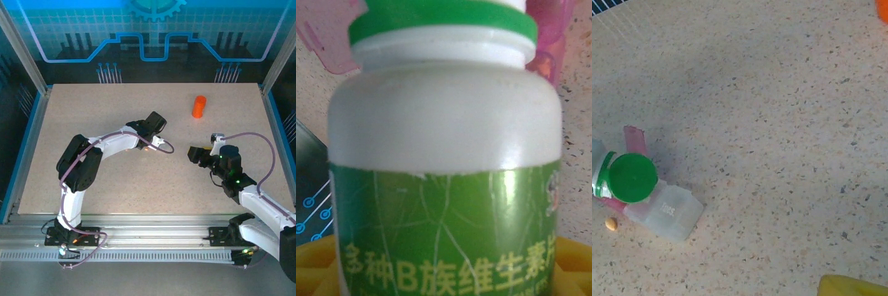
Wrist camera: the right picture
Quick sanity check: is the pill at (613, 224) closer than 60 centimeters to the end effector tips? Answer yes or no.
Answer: Yes.
